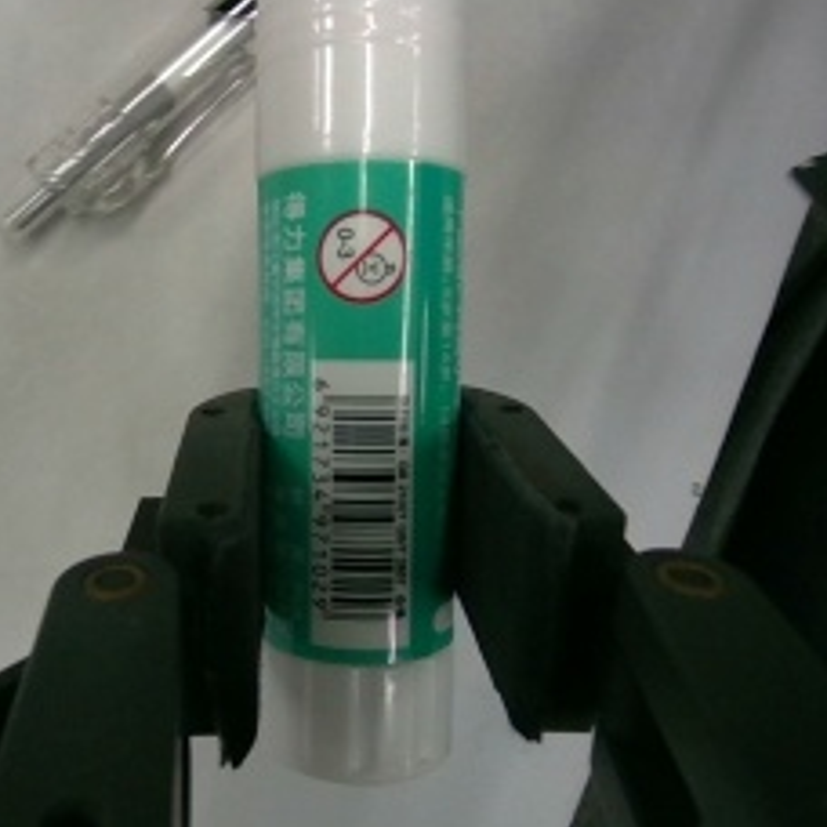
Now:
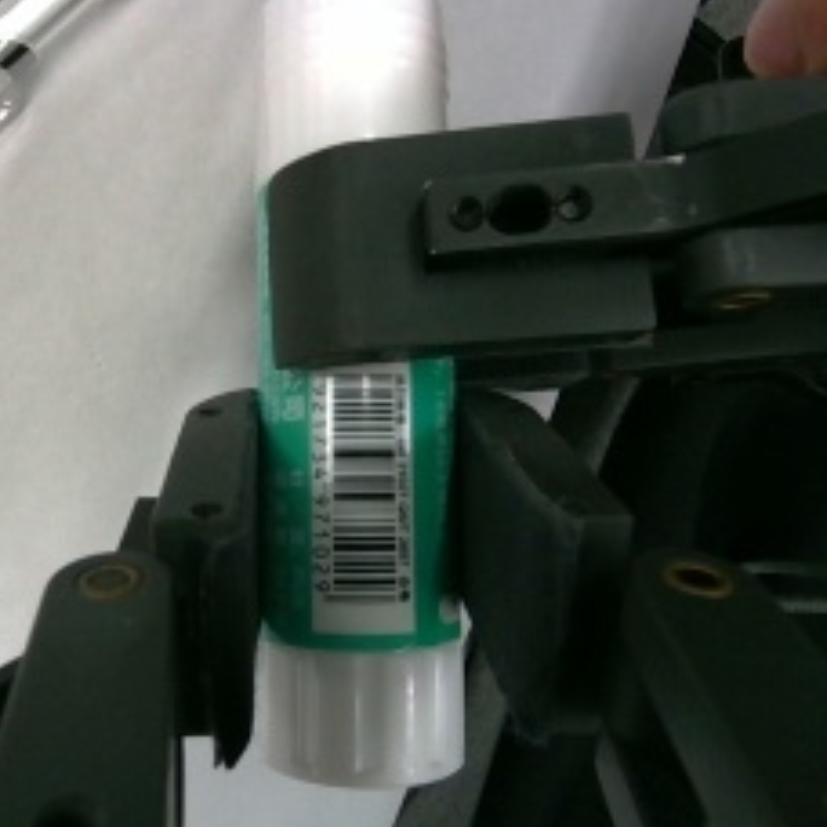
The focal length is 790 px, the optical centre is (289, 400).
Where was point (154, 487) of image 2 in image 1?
hidden
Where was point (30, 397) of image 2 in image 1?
hidden
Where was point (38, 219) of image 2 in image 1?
hidden
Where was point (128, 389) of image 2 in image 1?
hidden
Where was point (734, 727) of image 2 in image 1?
on the gripper
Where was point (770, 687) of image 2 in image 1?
on the gripper
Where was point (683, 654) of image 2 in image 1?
on the gripper
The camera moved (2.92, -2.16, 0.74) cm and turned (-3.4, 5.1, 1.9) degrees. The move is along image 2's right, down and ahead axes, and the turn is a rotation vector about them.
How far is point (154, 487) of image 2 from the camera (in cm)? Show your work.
Same point in image 1: hidden, so can't triangulate
Estimated depth ≈ 15.2 cm
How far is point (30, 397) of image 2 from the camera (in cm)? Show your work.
Same point in image 1: hidden, so can't triangulate
Estimated depth ≈ 14.3 cm
